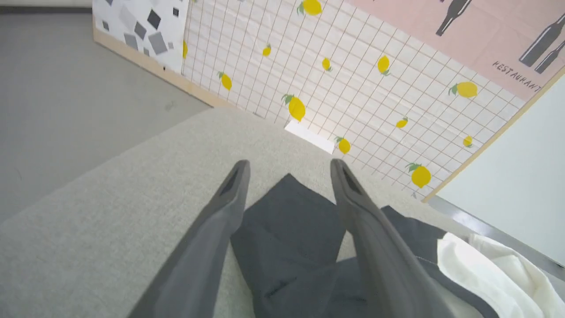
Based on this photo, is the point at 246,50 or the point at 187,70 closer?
the point at 246,50

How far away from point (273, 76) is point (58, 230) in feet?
2.703

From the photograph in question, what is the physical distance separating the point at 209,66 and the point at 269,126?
0.689 metres

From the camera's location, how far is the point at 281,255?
220mm

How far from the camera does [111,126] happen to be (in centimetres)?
76.2

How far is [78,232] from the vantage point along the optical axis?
0.182m

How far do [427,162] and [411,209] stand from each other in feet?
1.923

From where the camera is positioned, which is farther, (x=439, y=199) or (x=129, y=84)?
(x=439, y=199)

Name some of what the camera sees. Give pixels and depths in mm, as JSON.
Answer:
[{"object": "sleeve", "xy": [286, 229], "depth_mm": 253}, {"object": "lemon-patterned grid panel", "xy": [352, 88], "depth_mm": 818}]

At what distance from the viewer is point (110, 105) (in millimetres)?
835

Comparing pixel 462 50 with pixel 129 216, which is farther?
pixel 462 50

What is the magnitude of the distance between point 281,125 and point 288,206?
0.733 metres

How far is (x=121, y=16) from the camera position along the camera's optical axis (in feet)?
3.203

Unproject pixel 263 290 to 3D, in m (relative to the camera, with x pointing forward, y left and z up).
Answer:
(0.186, 0.015, -0.121)

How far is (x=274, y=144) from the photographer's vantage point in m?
0.388

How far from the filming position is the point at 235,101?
99.9 cm

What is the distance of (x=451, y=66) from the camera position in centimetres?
68.8

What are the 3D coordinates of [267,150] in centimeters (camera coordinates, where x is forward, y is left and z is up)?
(36.6, 2.3, 0.1)
